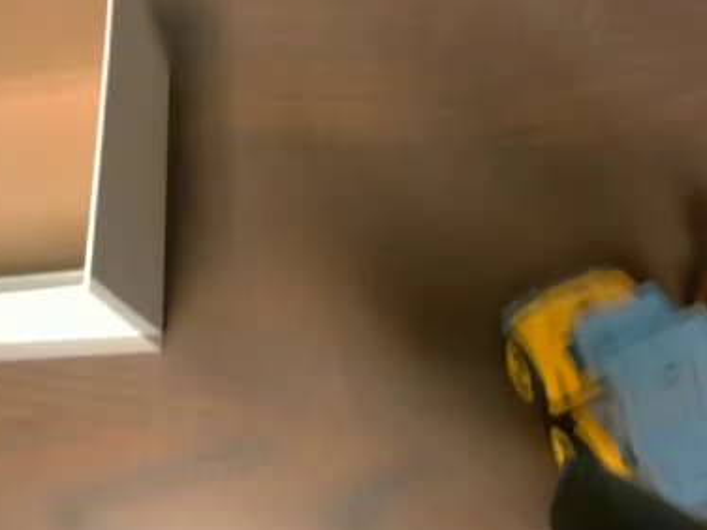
1. pixel (x=587, y=215) or pixel (x=341, y=525) nearer to camera
Pixel (x=341, y=525) is closer.
2. between pixel (x=384, y=77) and pixel (x=482, y=405) which is further from camera
Pixel (x=384, y=77).
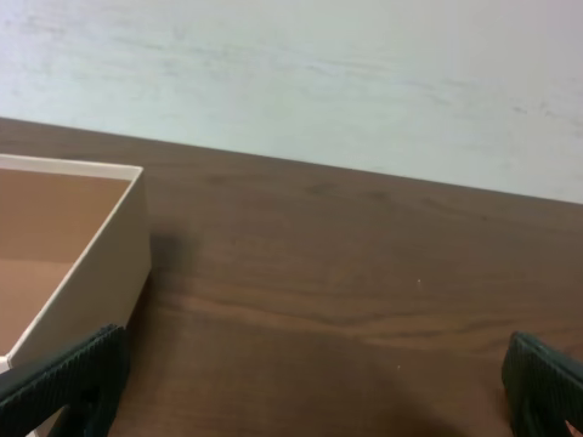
3. pixel (x=470, y=355) or pixel (x=118, y=416) nearer to camera
Pixel (x=118, y=416) is closer.
4. between pixel (x=168, y=363) and pixel (x=485, y=21) which is further from camera
Pixel (x=485, y=21).
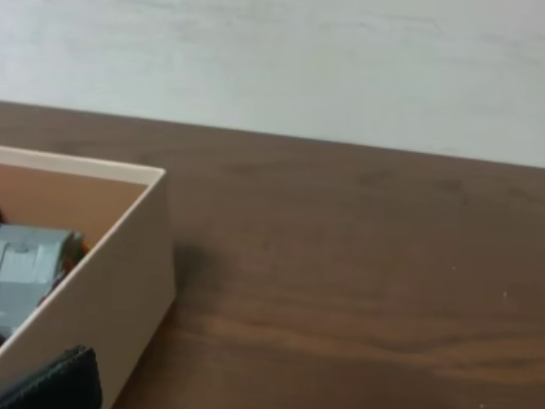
5. pixel (x=420, y=87) or pixel (x=87, y=360) nearer to camera
Pixel (x=87, y=360) is closer.
6. between pixel (x=34, y=68) and pixel (x=504, y=365) which is further from camera
Pixel (x=34, y=68).
